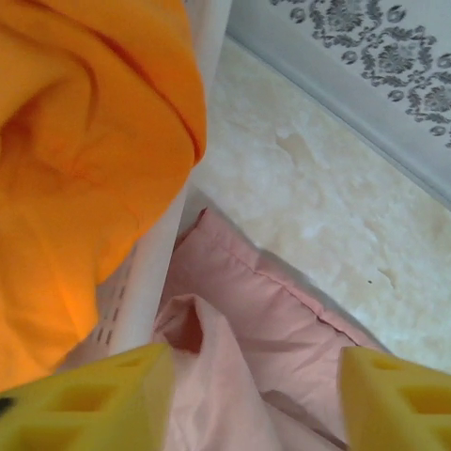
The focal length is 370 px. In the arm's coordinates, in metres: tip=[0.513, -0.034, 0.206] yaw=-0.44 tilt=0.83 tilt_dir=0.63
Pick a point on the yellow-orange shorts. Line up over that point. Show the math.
Yellow-orange shorts: at (54, 169)
Going straight down, the gripper lands at: (132, 337)
Offset right in the image ≈ -0.053 m
Offset up in the image ≈ 0.061 m
Image right, in the arm's axes = (cos(yaw), sin(yaw)) = (cos(-0.44), sin(-0.44)) = (0.905, -0.426)
Image up, in the arm's axes = (-sin(yaw), cos(yaw)) = (0.426, 0.905)
Move = offset right · image right + offset up · image up = -0.053 · (0.905, -0.426) + 0.061 · (0.426, 0.905) = (-0.022, 0.078) m
Target = tip + move = (0.513, -0.034) + (-0.022, 0.078) = (0.491, 0.044) m
Distance to move = √((-0.022)² + 0.078²) = 0.081 m
Lined up to begin with (within 0.02 m)? 0.081 ≥ 0.02, so no
